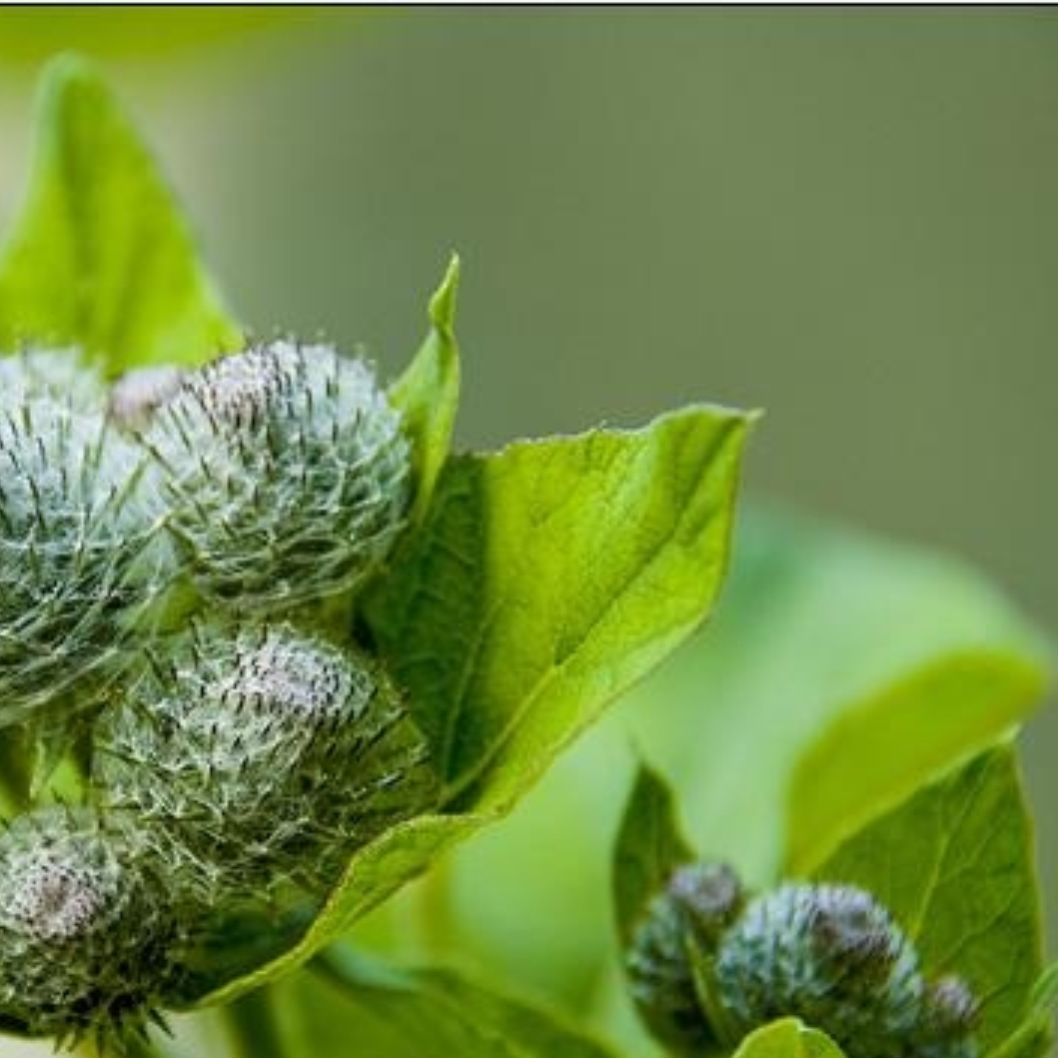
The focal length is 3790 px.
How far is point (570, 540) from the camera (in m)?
0.225
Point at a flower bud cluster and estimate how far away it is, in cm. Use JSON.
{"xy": [22, 642], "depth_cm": 22.2}
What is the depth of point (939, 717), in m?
0.317
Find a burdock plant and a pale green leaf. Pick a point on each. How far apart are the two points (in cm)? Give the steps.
Burdock plant: at (268, 756), depth: about 21.8 cm
Pale green leaf: at (531, 618), depth: about 22.7 cm
Offset across the image: about 1.8 cm
Depth offset = 22.7 - 21.8 = 0.9 cm
Straight-line distance = sqrt(offset across the image^2 + depth offset^2) = sqrt(1.8^2 + 0.9^2) = 2.0 cm
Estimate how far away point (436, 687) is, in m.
0.233
